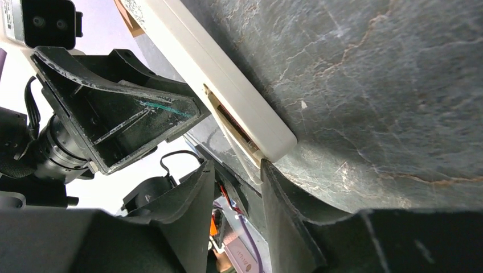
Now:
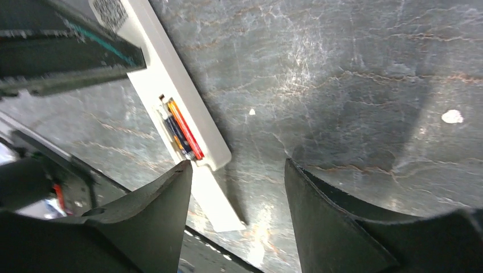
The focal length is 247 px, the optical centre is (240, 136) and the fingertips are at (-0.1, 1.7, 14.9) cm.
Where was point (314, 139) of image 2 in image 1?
[389, 131]
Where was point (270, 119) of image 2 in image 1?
[324, 110]
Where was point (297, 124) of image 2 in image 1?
[357, 111]
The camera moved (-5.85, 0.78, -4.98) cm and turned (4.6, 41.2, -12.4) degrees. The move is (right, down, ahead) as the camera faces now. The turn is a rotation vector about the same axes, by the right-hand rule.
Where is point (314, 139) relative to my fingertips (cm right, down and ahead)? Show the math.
Match in image 1: (389, 131)
Lens distortion: small
Without the rotation = (389, 131) rotated by (-4.6, -41.2, 12.4) degrees = (193, 161)
Parallax in x = 193 - 314 = -121 px
Pixels from centre = 193 - 240 = -47 px
Depth = (focal length * move right - pixels from centre * move ahead) / parallax = (247 * (-5.85) - (-47) * (-4.98)) / (-121) = (-1444.95 - 234.06) / (-121) = -1679.01 / (-121) = 13.9 cm
Right of the camera = (x - centre x) * depth / focal length = (314 - 240) * 13.9 / 247 = 4.2 cm
Down from the camera = (y - centre y) * depth / focal length = (139 - 136) * 13.9 / 247 = 0.2 cm
From the fingertips = (right, down, depth) - fingertips = (4.2, 0.2, 13.9) - (-0.1, 1.7, 14.9) = (4.3, -1.5, -1.0) cm
Would closing now pinch that exact spot? no
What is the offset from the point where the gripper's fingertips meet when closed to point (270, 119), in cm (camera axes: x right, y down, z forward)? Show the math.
Match in image 1: (324, 110)
Lens distortion: small
Without the rotation = (324, 110) rotated by (-4.6, -41.2, 12.4) degrees = (141, 129)
Parallax in x = 141 - 270 = -129 px
Pixels from centre = 141 - 240 = -99 px
Depth = (focal length * move right - pixels from centre * move ahead) / parallax = (247 * (-5.85) - (-99) * (-4.98)) / (-129) = (-1444.95 - 493.02) / (-129) = -1937.97 / (-129) = 15.0 cm
Right of the camera = (x - centre x) * depth / focal length = (270 - 240) * 15.0 / 247 = 1.8 cm
Down from the camera = (y - centre y) * depth / focal length = (119 - 136) * 15.0 / 247 = -1.0 cm
From the fingertips = (right, down, depth) - fingertips = (1.8, -1.0, 15.0) - (-0.1, 1.7, 14.9) = (1.9, -2.7, 0.1) cm
Would closing now pinch that exact spot? no
